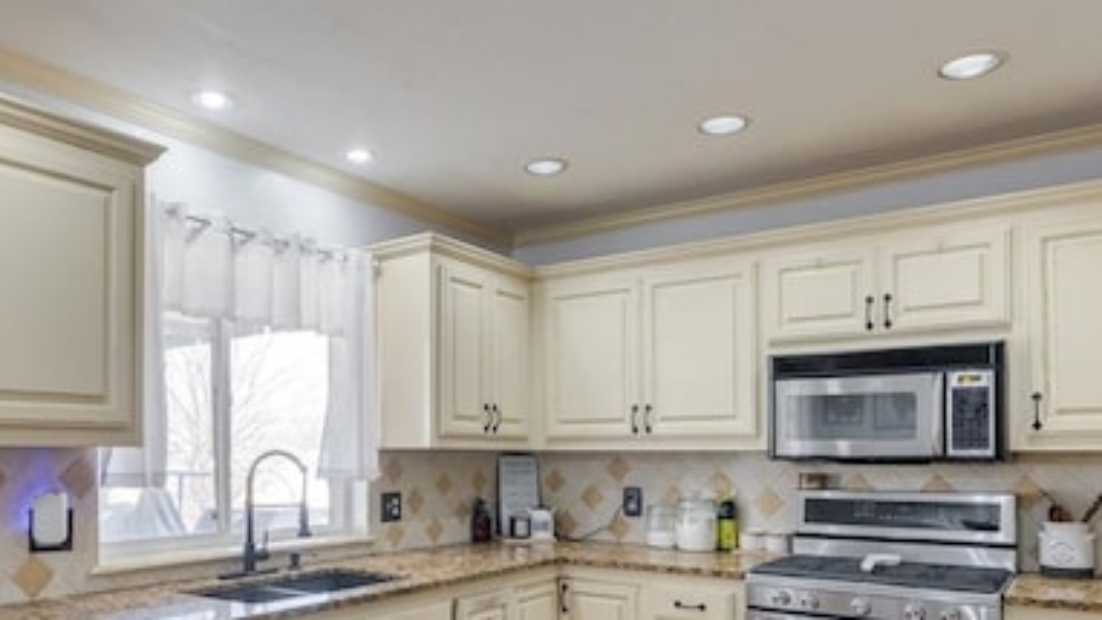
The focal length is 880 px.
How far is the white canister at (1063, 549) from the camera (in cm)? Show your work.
Edges: (1037, 547), (1096, 547)
Actual size ≈ 20.5 cm
Size in the image = 1096 - 1037 = 59 px
Distance = focal length * actual size / size in the image = 880 * 20.5 / 59 = 305.8 cm
